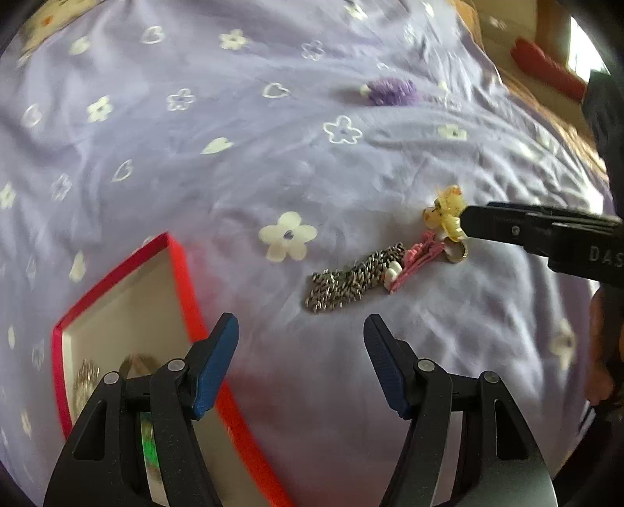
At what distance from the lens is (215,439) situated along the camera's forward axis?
112 mm

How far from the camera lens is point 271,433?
114 millimetres

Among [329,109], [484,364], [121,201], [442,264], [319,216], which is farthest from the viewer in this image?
[329,109]

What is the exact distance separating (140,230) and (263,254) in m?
0.15

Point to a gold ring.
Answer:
(457,251)

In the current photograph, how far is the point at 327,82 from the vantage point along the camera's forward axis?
301 millimetres

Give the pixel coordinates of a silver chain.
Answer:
(351,277)

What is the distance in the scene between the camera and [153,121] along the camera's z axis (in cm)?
27.1

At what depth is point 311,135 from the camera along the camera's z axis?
0.24 metres

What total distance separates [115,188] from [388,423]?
370 mm

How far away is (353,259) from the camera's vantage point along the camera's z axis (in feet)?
0.54

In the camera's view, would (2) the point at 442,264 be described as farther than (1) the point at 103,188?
No

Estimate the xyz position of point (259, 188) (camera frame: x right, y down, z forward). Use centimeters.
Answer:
(-3.7, -6.0, 20.7)

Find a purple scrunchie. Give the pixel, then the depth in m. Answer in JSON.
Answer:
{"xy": [390, 91], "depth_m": 0.251}

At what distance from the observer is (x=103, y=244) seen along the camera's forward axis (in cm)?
21.7

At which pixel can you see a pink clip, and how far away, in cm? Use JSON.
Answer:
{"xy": [419, 257], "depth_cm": 15.4}

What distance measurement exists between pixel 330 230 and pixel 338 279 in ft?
0.13

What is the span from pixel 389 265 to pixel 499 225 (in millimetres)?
75

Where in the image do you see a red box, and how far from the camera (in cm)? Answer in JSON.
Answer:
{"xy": [129, 312], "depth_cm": 17.1}

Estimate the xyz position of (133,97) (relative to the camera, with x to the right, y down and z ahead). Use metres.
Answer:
(-0.262, -0.249, 0.245)

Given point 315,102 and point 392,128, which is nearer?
point 392,128

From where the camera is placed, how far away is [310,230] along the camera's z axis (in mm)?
182
